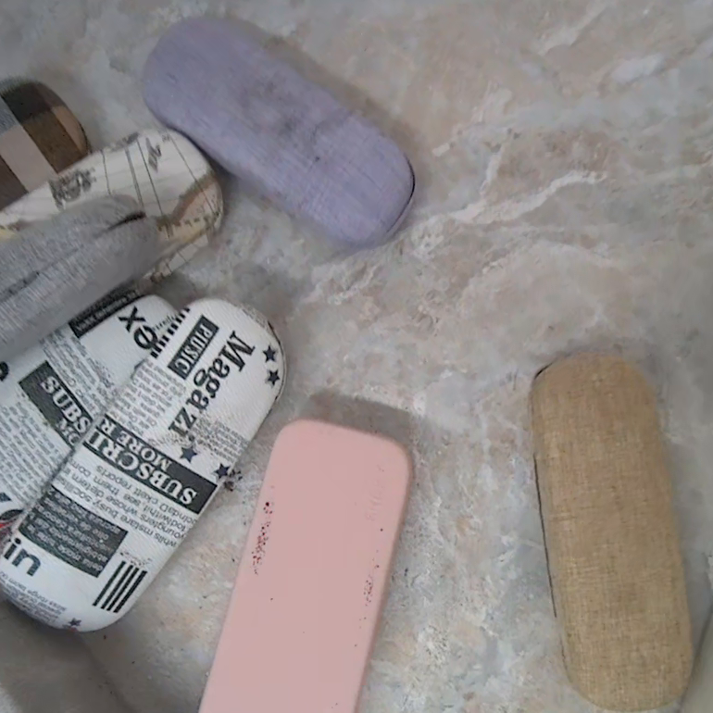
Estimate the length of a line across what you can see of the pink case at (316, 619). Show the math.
Real span ≈ 7.0 cm
Edges: (232, 597), (374, 635)
Apparent span = sqrt((374 - 232)^2 + (635 - 597)^2) = 147 px
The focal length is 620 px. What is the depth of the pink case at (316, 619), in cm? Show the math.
Distance = focal length * real span / apparent span = 620 * 7.0 / 147 = 29.5 cm
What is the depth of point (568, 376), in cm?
31.7
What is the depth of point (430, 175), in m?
0.373
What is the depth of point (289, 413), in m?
0.345
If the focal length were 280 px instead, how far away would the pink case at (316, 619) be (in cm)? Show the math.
Distance = focal length * real span / apparent span = 280 * 7.0 / 147 = 13.3 cm
